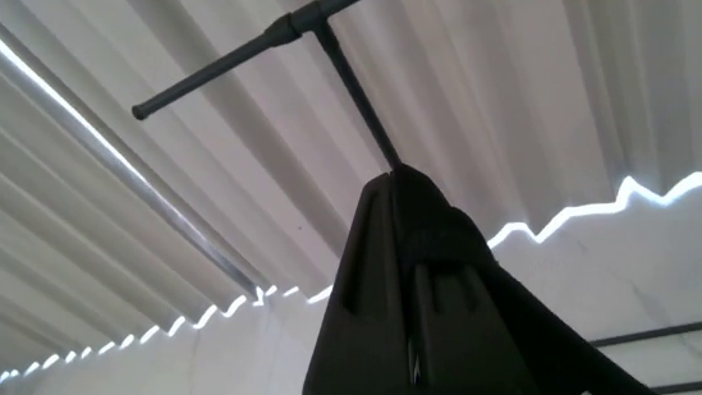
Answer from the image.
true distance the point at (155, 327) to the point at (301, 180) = 1.29 meters
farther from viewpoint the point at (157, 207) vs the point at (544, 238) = the point at (157, 207)
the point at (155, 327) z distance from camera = 2.13 meters
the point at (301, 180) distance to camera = 1.45 meters
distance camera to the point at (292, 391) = 1.48 meters
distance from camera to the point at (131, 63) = 1.18 meters
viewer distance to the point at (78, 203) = 1.62 meters
